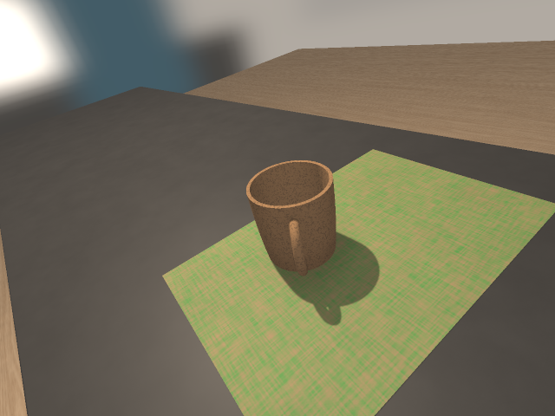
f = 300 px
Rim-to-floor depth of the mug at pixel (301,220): 0.09 meters
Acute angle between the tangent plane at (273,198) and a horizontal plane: 88 degrees
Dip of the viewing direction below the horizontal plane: 35 degrees
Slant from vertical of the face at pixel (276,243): 3 degrees
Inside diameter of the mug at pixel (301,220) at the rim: 0.08 meters
